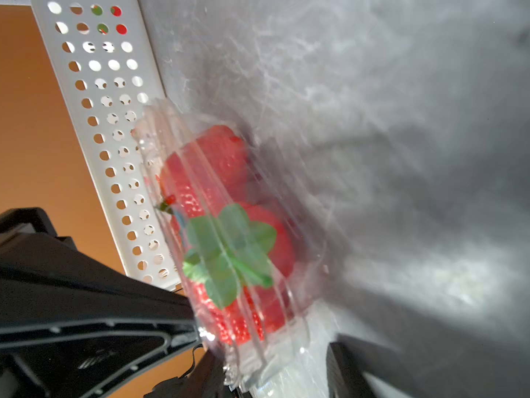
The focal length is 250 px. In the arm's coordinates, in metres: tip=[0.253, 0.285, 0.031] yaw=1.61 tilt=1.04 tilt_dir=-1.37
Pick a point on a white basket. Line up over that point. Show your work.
White basket: at (101, 57)
Going straight down, the gripper lands at: (278, 356)
Error right in the picture ≈ -0.263 m
Error up in the picture ≈ 0.077 m
Picture right, in the arm's axes = (cos(yaw), sin(yaw)) = (cos(1.61), sin(1.61)) = (-0.039, 0.999)
Picture up, in the arm's axes = (-sin(yaw), cos(yaw)) = (-0.999, -0.039)
Move = error right × picture right + error up × picture up = -0.263 × (-0.039, 0.999) + 0.077 × (-0.999, -0.039) = (-0.067, -0.266) m
Target = tip + move = (0.253, 0.285) + (-0.067, -0.266) = (0.186, 0.019) m
Distance to move = √((-0.067)² + (-0.266)²) = 0.274 m
Lined up before moving (within 0.02 m)? 0.274 ≥ 0.02, so no
